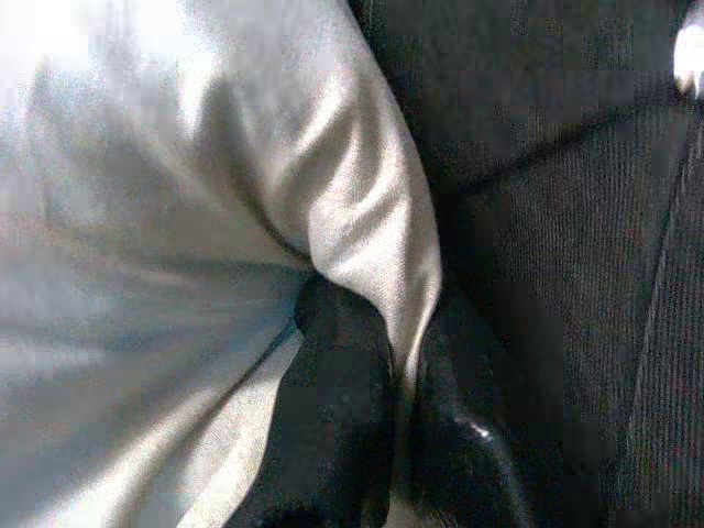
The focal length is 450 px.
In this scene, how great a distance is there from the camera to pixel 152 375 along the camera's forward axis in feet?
0.286

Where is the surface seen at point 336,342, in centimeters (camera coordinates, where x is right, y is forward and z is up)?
(-0.2, 6.4, -1.2)

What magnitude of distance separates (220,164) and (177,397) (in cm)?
5.0

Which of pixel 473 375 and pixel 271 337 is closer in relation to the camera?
pixel 473 375

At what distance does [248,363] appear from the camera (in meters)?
0.093

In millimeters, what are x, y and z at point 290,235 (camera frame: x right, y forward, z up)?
(-10, 75, 4)

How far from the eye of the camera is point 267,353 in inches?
3.68

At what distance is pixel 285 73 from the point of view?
6.3cm

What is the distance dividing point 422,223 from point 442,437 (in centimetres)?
3.1

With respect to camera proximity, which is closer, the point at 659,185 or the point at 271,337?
the point at 659,185

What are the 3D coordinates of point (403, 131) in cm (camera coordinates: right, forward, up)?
(0.8, 6.9, 2.0)

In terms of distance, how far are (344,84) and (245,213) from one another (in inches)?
1.01

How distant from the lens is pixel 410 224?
68 millimetres

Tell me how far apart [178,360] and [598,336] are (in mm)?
78

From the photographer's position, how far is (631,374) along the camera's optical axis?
7.5cm

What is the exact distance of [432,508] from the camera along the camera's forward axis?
6.4cm

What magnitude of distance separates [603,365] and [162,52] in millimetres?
86

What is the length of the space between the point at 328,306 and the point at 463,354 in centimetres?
2.1

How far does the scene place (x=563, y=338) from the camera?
80 millimetres

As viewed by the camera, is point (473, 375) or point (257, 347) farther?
point (257, 347)

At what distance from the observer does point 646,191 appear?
0.070m
